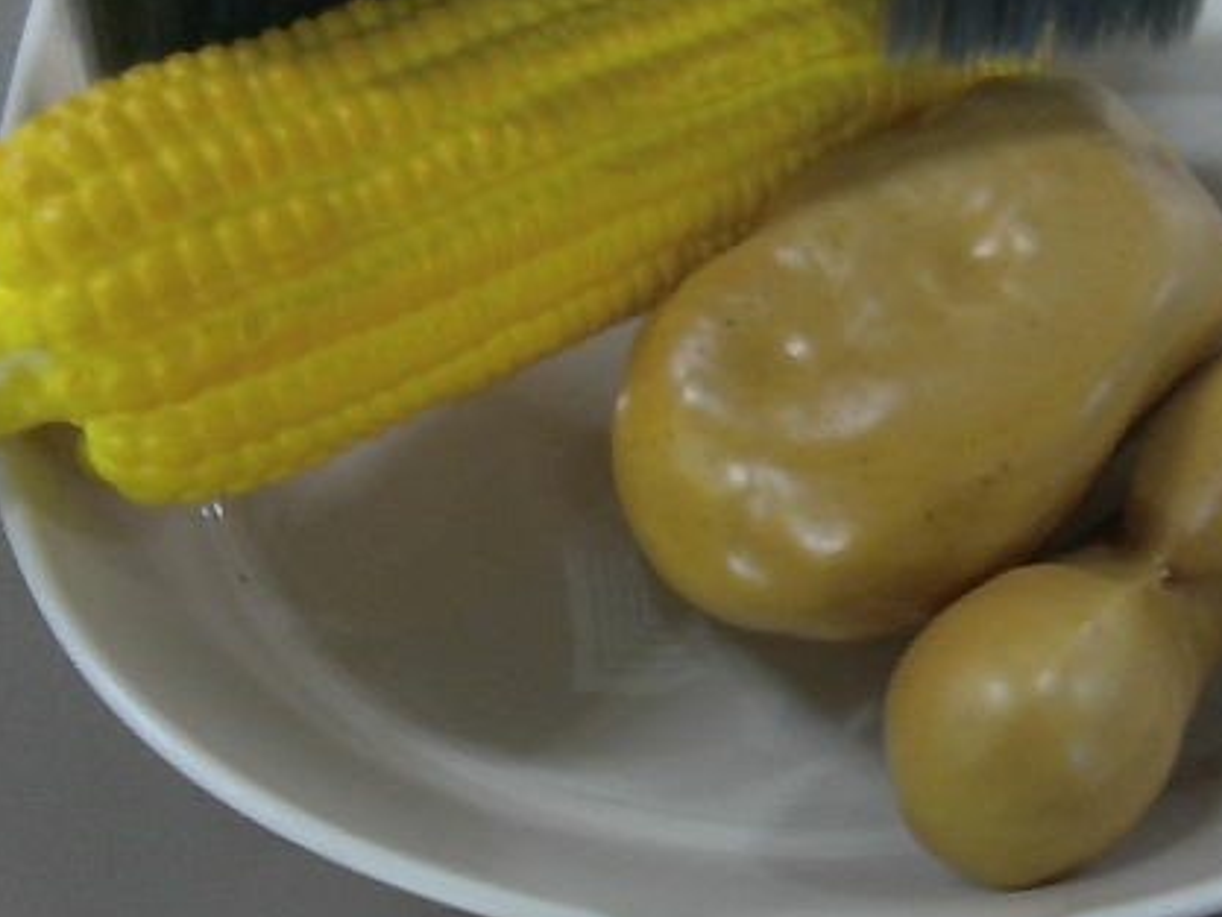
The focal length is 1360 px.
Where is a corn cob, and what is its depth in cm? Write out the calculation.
Location: (279, 241)
Endpoints: (275, 29), (425, 404)
Size in the image = √((425 − 275)² + (404 − 29)²) = 404 px
Real size ≈ 4.7 cm
Depth = focal length × real size / size in the image = 1360 × 4.7 / 404 = 15.8 cm
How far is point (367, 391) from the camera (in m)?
0.17
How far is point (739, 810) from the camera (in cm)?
19.6
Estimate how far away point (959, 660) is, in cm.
16.6
